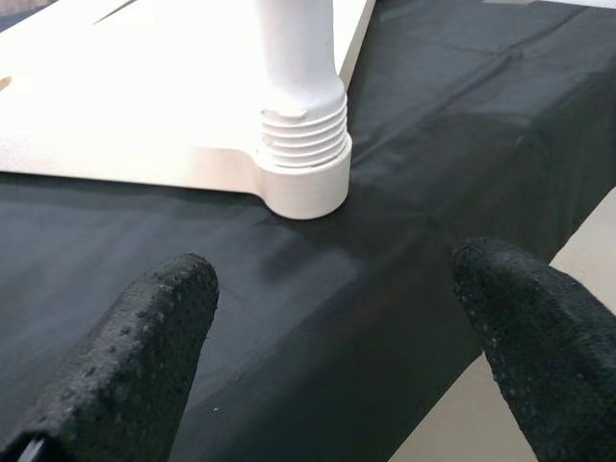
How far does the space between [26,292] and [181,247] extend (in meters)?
0.083

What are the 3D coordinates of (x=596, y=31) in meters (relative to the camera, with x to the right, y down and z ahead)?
(0.303, -0.213, 0.413)

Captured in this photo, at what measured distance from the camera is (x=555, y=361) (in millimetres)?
64

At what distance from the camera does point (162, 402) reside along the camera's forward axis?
67 millimetres

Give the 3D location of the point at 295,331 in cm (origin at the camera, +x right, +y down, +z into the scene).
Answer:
(-0.7, 4.8, 18.5)

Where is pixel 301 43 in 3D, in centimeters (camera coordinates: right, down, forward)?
(-0.4, -8.1, 16.9)

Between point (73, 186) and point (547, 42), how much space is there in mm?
462

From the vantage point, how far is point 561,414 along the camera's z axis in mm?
63

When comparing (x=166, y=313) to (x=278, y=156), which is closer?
(x=166, y=313)

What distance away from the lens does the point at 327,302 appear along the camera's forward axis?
195 mm

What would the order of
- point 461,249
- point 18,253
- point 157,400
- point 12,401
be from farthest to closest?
point 18,253, point 12,401, point 461,249, point 157,400

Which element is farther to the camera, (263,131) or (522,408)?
(263,131)

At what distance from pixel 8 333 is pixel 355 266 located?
0.176 m

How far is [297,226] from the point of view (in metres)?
0.231

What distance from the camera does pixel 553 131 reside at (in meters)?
0.293

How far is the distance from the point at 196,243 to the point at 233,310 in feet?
0.180

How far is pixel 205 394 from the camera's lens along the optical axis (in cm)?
16.4

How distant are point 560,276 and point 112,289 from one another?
0.203 meters

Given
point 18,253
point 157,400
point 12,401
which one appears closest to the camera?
point 157,400

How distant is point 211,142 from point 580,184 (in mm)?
310

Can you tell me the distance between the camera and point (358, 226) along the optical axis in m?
0.229

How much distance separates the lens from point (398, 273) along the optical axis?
20.8 cm

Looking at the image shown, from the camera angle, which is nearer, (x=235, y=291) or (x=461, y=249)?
(x=461, y=249)
